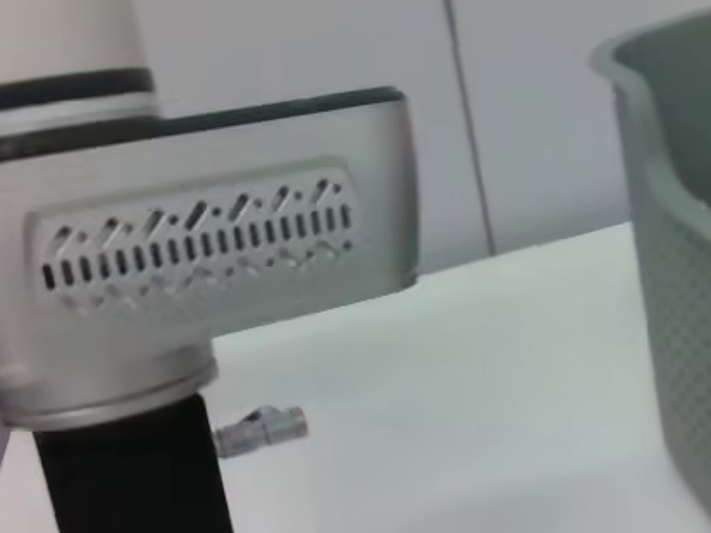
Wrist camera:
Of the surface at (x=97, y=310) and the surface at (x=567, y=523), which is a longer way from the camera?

Between the surface at (x=97, y=310) and the surface at (x=567, y=523), the object deeper in the scene is the surface at (x=567, y=523).

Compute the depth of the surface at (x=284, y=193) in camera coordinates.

The camera is separated from the surface at (x=284, y=193) by 255 mm.

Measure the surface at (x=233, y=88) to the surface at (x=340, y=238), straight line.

The estimated distance from the surface at (x=340, y=238) to the surface at (x=233, y=88) is 425 mm.

